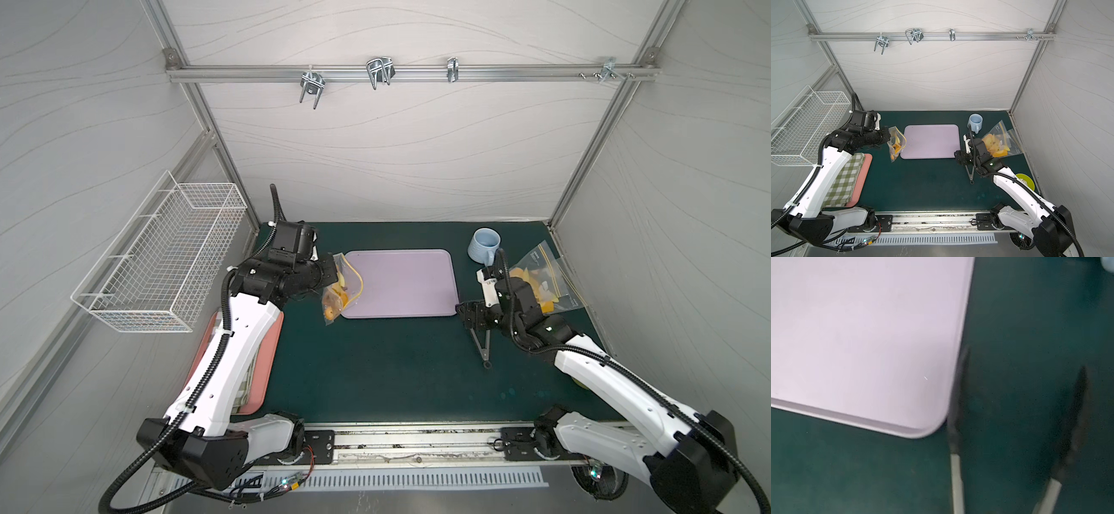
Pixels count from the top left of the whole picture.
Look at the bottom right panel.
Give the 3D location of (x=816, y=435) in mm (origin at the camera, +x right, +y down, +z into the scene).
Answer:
(-127, 48, 262)

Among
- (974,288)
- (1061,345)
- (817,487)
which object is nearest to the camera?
(817,487)

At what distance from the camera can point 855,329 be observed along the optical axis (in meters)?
0.300

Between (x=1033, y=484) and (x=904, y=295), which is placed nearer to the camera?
(x=1033, y=484)

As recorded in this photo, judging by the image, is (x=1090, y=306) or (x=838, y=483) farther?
(x=1090, y=306)

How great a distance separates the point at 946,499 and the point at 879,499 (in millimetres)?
58

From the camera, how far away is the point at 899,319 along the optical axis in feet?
0.996

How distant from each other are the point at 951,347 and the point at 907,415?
7.9cm

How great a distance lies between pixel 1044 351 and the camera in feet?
0.964

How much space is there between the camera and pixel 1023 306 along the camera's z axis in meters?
0.310

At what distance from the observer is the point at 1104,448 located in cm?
26.6

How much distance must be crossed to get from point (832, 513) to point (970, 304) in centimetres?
24.0

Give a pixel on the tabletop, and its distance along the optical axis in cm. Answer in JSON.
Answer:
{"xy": [805, 505], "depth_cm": 24.0}

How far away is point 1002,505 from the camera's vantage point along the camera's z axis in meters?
0.248

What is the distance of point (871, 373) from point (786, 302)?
0.496 ft

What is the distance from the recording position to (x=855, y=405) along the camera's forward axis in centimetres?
27.0

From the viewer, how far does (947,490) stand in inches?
9.84

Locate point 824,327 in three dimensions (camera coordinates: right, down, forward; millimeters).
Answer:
(-137, -64, 301)
